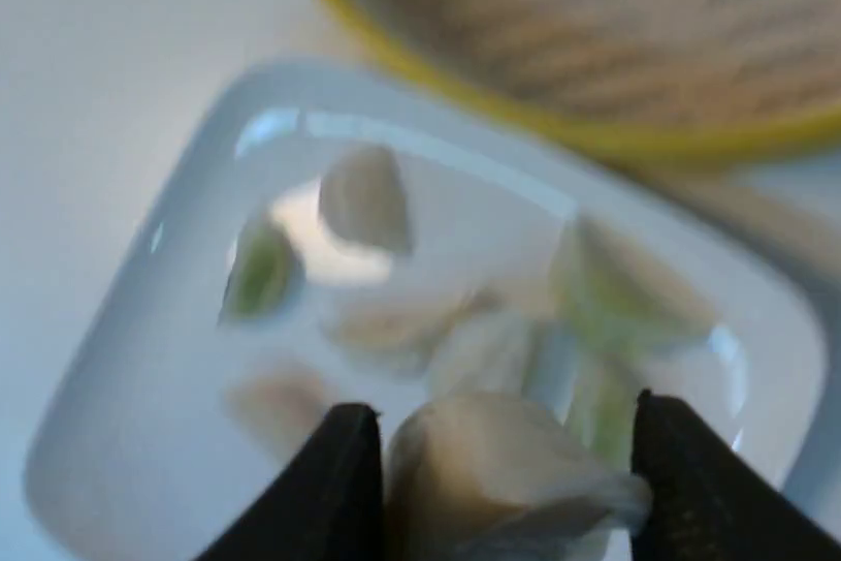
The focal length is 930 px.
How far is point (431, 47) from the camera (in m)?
0.29
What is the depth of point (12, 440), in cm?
38.5
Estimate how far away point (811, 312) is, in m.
0.29
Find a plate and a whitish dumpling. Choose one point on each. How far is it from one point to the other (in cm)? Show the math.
Plate: at (146, 471), depth ≈ 36.5 cm
Whitish dumpling: at (360, 197), depth ≈ 34.2 cm
Offset across the image ≈ 13.6 cm
Depth offset = 36.5 - 34.2 = 2.3 cm
Total distance = sqrt(offset across the image^2 + depth offset^2) = sqrt(13.6^2 + 2.3^2) = 13.8 cm
